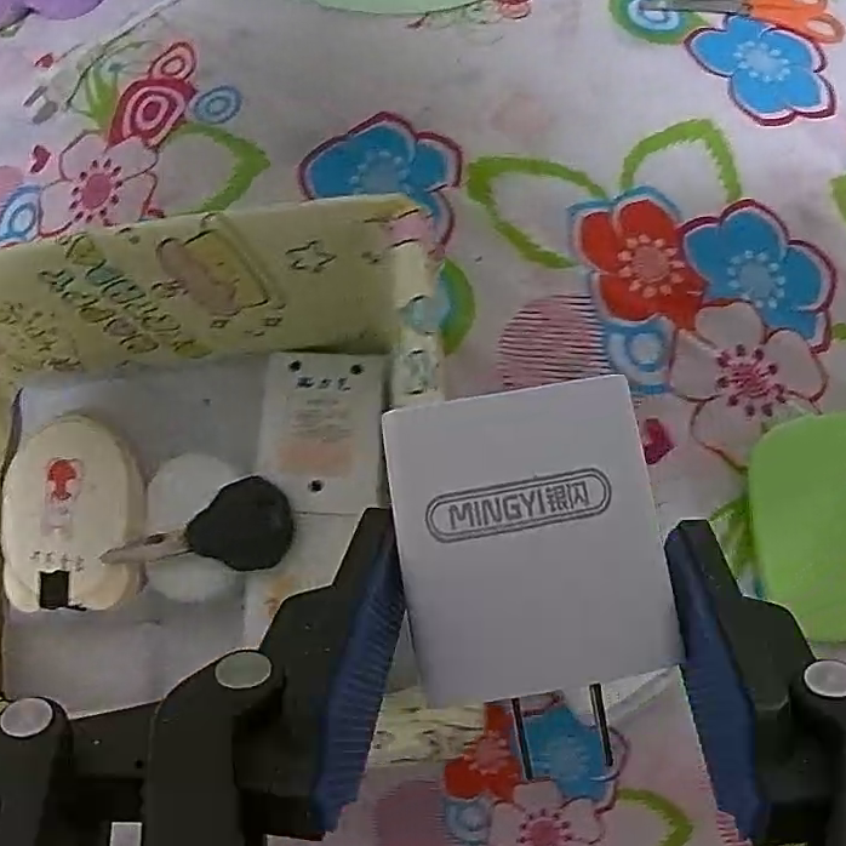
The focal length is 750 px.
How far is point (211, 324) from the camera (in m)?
0.240
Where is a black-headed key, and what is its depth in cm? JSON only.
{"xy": [233, 531], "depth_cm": 22.5}
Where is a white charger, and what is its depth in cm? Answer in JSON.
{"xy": [524, 537], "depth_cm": 10.4}
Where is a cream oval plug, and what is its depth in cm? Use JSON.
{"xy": [63, 525], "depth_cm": 23.4}
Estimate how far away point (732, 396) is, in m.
0.297
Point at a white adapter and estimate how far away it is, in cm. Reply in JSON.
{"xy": [324, 434], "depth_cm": 25.0}
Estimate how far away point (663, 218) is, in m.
0.332
